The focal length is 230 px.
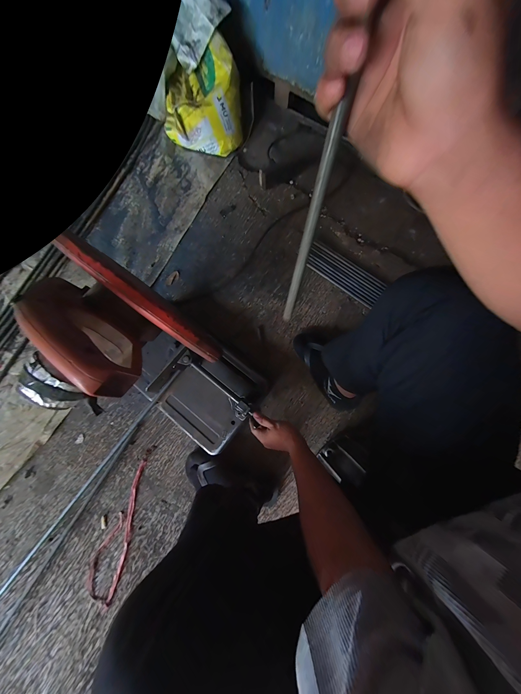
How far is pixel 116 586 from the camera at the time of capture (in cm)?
61.7

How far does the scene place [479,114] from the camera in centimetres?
11.5

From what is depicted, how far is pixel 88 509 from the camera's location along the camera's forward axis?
0.652 meters

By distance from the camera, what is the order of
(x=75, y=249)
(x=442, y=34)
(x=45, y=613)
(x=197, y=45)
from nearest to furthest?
(x=442, y=34), (x=75, y=249), (x=45, y=613), (x=197, y=45)

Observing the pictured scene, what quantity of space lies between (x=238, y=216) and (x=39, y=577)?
127.4 centimetres

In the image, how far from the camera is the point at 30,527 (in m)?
0.662

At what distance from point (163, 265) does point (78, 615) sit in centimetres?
104.9

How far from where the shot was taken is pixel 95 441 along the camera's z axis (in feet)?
2.309

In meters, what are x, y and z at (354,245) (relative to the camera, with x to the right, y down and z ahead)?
(0.333, -0.360, 0.806)

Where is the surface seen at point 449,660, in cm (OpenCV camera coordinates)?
(11.3, 18.8, 13.6)

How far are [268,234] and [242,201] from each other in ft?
0.597

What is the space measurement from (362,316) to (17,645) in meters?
1.325

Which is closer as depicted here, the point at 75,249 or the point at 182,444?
the point at 75,249

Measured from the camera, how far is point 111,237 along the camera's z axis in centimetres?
86.9

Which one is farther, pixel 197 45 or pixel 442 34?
pixel 197 45

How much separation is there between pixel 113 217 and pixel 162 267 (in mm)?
316

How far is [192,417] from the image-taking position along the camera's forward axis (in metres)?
0.642

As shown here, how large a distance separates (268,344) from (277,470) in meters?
0.382

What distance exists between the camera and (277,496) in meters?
0.639

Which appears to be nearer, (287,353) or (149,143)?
(287,353)

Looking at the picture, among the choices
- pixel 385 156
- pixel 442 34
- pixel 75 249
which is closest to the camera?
pixel 442 34

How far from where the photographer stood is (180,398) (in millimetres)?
655

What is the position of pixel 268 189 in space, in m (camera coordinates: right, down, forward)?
(0.032, -0.609, 0.877)
